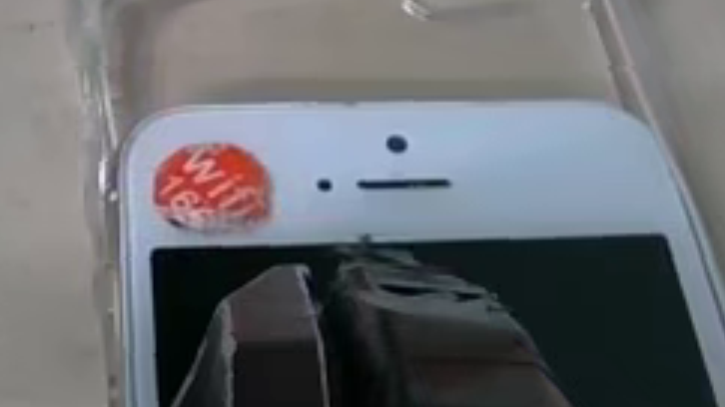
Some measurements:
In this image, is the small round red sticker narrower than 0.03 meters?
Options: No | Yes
Yes
